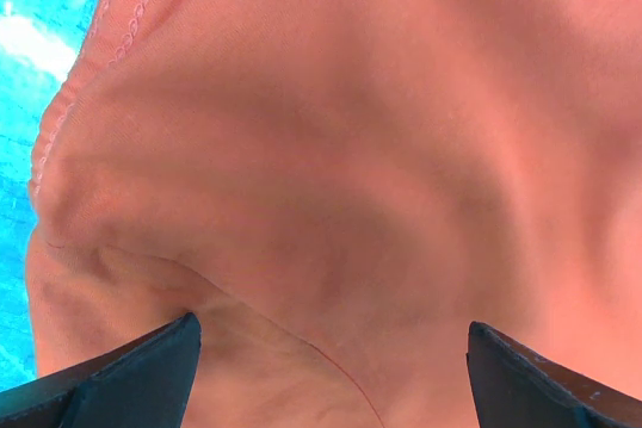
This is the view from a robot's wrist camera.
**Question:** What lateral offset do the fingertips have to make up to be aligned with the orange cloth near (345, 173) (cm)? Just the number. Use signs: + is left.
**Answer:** -0.4

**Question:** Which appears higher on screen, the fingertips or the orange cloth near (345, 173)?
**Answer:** the orange cloth near (345, 173)

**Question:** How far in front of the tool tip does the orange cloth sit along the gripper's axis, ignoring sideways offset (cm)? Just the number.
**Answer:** 3.0

